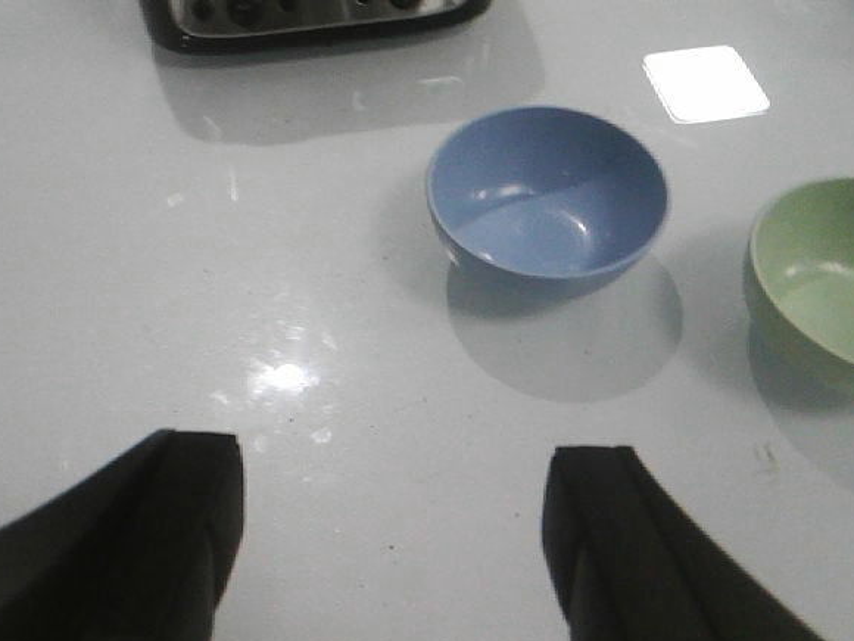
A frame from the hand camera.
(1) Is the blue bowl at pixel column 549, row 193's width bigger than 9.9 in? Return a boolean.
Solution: False
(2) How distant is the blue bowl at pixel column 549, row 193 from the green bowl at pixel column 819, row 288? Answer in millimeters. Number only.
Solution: 165
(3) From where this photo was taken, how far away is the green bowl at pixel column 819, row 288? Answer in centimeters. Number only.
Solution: 42.1
